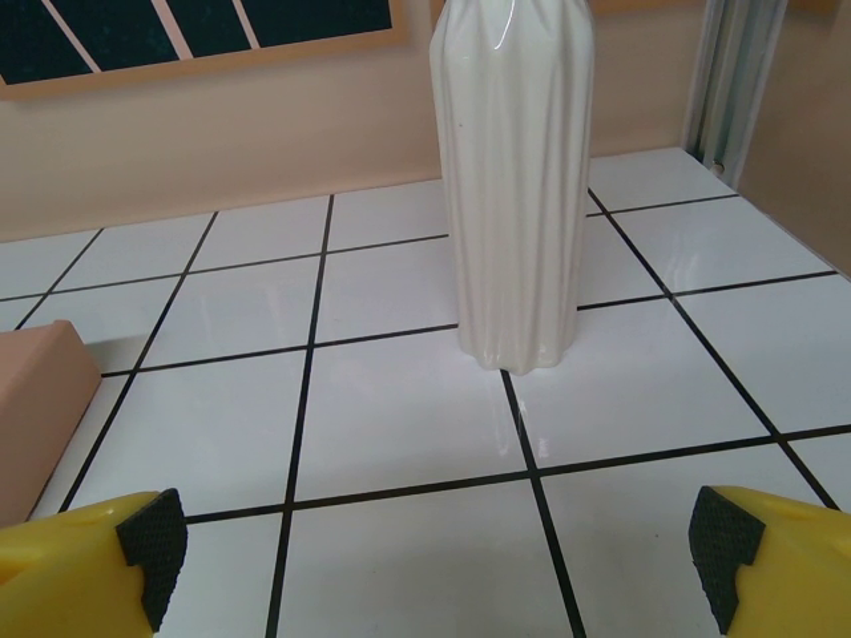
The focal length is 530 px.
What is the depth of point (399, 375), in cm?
26.3
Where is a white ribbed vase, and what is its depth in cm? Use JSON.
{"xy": [512, 60], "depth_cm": 16.6}
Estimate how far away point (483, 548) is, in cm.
18.8
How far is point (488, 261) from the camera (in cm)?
21.7
